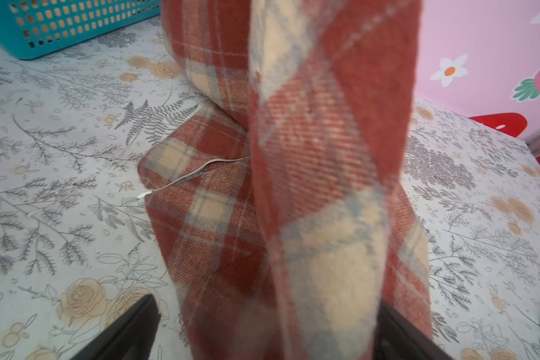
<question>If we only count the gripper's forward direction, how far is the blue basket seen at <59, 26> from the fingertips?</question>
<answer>28.2 centimetres</answer>
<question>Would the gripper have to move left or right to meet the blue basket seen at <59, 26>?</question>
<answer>left</answer>
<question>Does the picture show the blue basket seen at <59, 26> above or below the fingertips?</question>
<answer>above</answer>
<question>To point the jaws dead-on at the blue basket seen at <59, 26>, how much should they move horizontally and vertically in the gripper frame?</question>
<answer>left 26.3 centimetres and up 13.7 centimetres</answer>
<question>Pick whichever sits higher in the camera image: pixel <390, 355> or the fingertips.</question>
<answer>the fingertips</answer>
